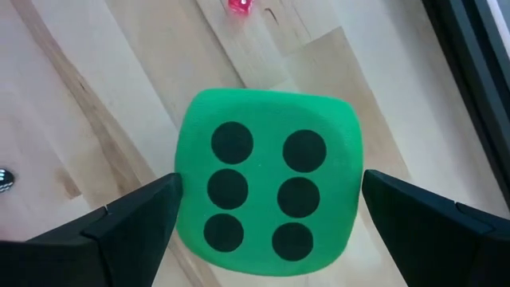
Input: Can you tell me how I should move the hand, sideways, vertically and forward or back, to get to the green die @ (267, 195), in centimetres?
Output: My fingers reach the green die @ (267, 195) once I move 0.5 centimetres left, 0.1 centimetres down and 0.6 centimetres back.
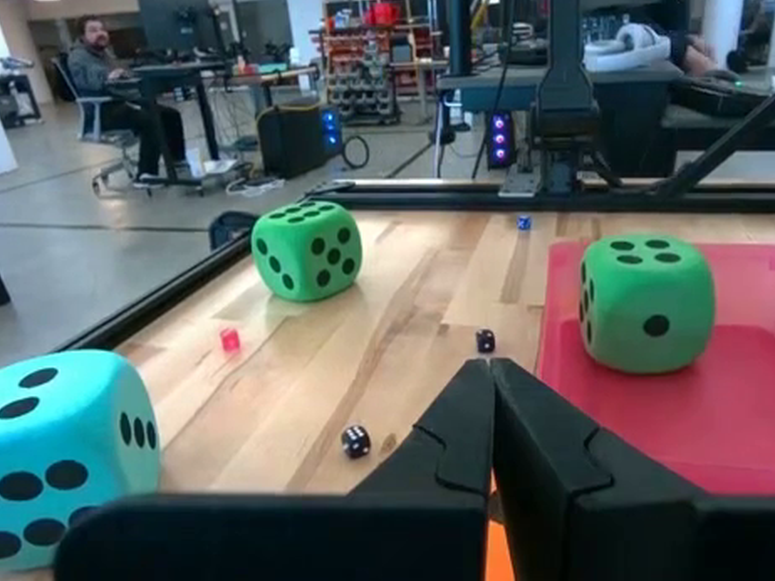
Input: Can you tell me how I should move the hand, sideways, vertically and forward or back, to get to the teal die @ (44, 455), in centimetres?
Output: My fingers reach the teal die @ (44, 455) once I move 19.1 centimetres left, 10.1 centimetres down and 10.6 centimetres forward.
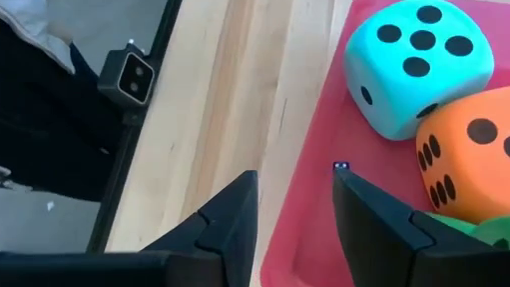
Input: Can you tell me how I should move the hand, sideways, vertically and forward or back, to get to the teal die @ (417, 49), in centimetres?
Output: My fingers reach the teal die @ (417, 49) once I move 9.0 centimetres right, 3.0 centimetres up and 13.2 centimetres forward.
